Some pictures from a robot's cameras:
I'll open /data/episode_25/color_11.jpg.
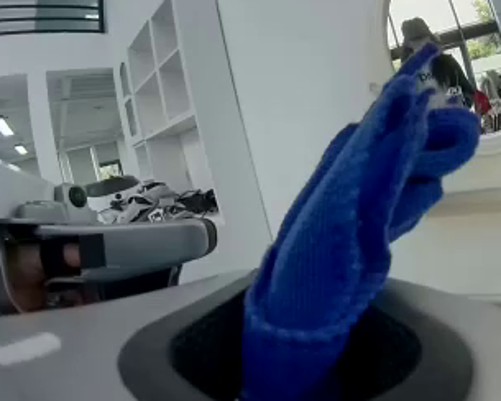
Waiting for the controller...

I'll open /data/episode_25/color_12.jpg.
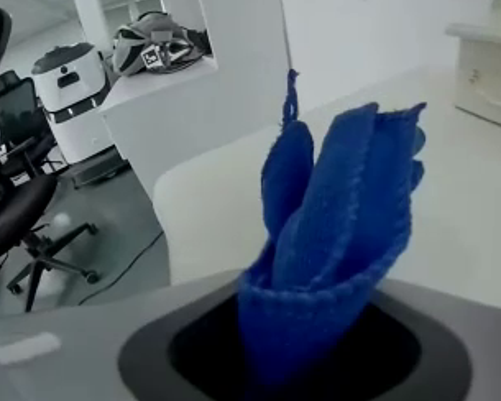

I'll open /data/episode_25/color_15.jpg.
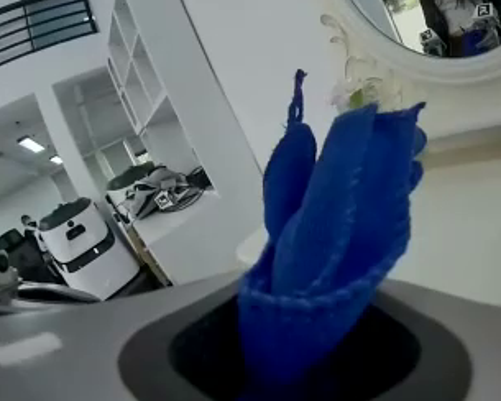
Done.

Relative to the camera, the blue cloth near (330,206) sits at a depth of 7.4 cm.
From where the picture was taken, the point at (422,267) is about 27.3 cm away.
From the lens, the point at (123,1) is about 95.0 cm away.
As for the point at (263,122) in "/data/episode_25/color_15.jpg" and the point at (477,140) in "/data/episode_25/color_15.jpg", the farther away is the point at (263,122) in "/data/episode_25/color_15.jpg".
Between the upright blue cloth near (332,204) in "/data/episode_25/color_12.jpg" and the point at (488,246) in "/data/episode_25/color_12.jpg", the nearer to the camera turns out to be the upright blue cloth near (332,204) in "/data/episode_25/color_12.jpg".
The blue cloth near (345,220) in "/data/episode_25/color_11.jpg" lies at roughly 6.6 cm from the camera.
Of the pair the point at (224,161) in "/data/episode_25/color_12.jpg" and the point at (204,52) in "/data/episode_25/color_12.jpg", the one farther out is the point at (204,52) in "/data/episode_25/color_12.jpg".
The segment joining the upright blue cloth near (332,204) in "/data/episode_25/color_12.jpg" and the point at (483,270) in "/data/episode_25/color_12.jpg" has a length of 10.4 cm.
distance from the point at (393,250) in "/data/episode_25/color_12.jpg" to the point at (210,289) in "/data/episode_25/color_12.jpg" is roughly 6.8 cm
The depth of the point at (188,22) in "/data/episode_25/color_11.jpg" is 96.2 cm.
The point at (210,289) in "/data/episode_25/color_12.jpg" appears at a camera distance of 9.9 cm.
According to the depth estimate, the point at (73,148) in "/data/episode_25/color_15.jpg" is 246.7 cm from the camera.
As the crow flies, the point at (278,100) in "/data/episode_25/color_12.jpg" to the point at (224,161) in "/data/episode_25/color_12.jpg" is 64.0 cm.
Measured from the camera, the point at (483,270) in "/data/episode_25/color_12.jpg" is 9.6 cm away.
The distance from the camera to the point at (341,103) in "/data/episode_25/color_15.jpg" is 49.4 cm.
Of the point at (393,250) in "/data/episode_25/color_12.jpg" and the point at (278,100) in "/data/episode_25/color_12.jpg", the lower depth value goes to the point at (393,250) in "/data/episode_25/color_12.jpg".
